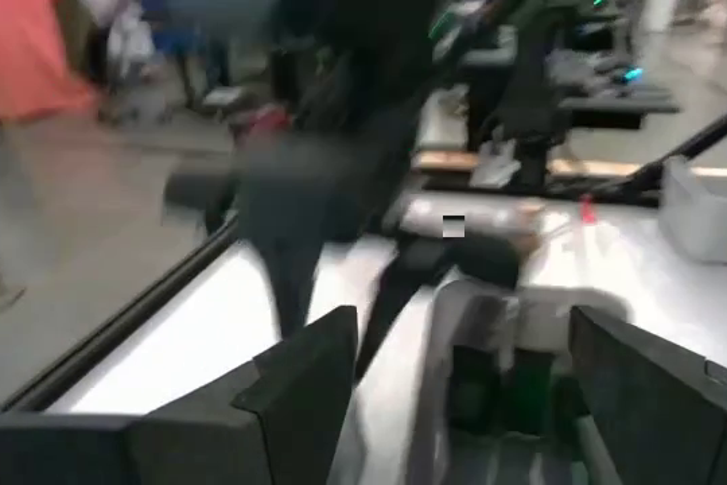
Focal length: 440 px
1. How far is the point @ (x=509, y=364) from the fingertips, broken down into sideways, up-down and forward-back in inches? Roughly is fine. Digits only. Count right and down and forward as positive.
(2, 4, 5)
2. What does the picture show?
A blurry view past dark gripper jaws shows another black robot arm over a bright white table, with a cluttered workspace behind.
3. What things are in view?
Gripper jaws, black robot arm, white table, grey container, white bin
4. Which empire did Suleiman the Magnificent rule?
The Ottoman Empire
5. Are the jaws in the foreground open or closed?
Open
